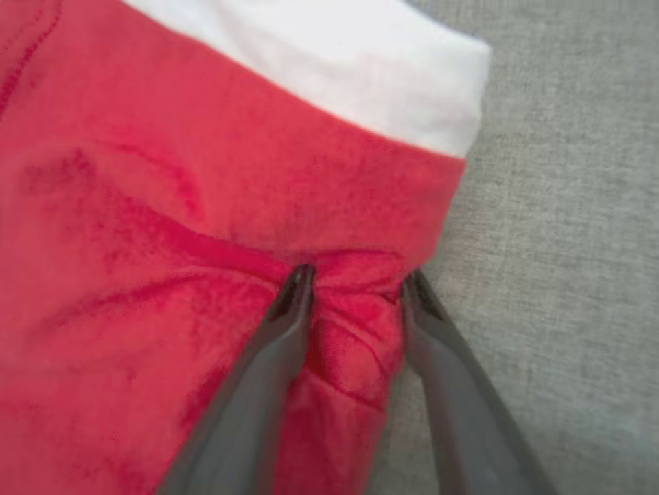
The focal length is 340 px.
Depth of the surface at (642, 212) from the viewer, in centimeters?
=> 8.3 cm
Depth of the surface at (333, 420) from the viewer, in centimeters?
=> 8.9 cm
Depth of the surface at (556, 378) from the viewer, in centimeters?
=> 8.0 cm
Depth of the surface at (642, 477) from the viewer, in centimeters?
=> 7.2 cm
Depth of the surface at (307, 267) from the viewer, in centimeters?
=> 10.4 cm
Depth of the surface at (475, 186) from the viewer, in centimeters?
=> 9.4 cm
